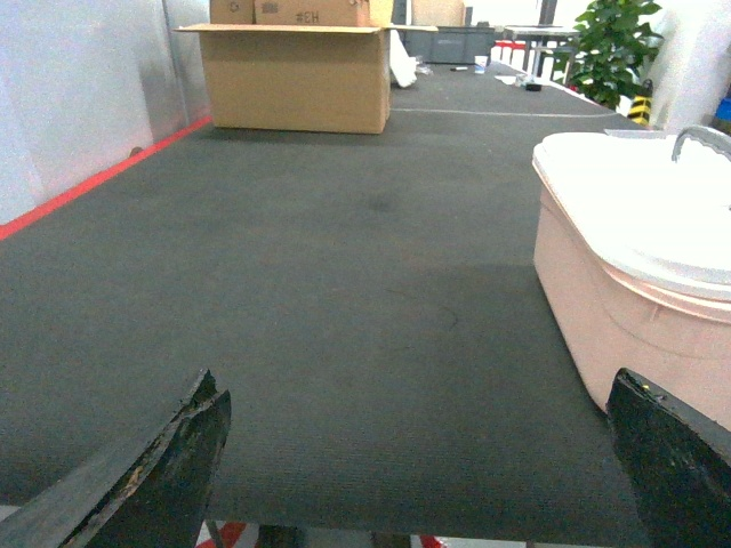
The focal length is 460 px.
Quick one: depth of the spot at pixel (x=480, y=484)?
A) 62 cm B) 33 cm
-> B) 33 cm
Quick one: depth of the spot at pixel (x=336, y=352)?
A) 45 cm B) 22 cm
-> A) 45 cm
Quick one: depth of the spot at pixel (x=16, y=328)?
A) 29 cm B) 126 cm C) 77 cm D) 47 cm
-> D) 47 cm
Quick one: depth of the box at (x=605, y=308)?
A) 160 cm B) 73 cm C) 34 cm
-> C) 34 cm
